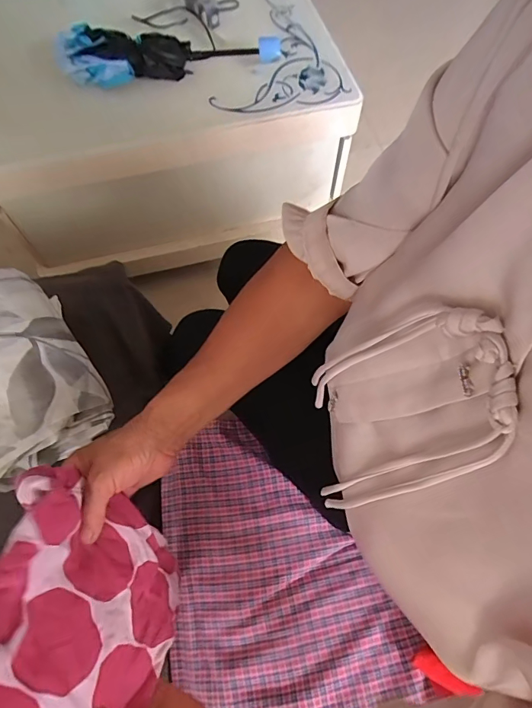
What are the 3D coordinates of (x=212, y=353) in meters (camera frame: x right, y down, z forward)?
(-0.047, 0.000, 0.374)

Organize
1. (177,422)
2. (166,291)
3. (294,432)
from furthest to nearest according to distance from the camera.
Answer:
(166,291) > (294,432) > (177,422)

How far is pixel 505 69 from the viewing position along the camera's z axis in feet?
0.65

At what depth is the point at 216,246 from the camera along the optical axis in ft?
3.23

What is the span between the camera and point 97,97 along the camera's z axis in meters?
0.78

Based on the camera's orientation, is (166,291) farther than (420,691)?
Yes

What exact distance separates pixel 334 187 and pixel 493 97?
2.489ft

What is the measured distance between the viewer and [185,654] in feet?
1.51

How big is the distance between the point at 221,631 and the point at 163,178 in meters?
0.71

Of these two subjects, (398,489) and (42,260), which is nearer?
(398,489)

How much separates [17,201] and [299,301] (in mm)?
689

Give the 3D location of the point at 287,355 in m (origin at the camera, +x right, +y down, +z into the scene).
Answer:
(0.020, 0.001, 0.400)

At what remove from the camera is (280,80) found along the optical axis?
0.75 m

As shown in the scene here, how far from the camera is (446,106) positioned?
0.23 m

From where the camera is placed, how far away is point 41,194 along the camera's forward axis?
2.555ft

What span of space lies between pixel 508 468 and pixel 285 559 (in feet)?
1.16

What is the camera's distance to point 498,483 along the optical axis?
7.38 inches

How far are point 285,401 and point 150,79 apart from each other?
25.10 inches

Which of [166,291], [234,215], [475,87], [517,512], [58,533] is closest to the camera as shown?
[517,512]

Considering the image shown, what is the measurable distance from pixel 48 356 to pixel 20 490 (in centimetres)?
18.6

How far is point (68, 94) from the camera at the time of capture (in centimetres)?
76.1

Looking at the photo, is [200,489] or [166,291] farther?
[166,291]

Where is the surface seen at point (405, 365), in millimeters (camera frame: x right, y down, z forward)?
(83, 7, 252)
